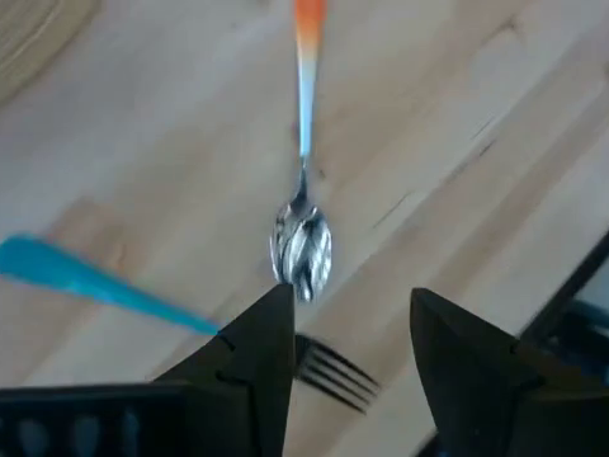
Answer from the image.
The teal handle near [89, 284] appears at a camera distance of 7.9 inches.
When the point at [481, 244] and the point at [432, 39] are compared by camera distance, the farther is the point at [481, 244].
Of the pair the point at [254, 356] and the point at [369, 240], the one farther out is the point at [369, 240].
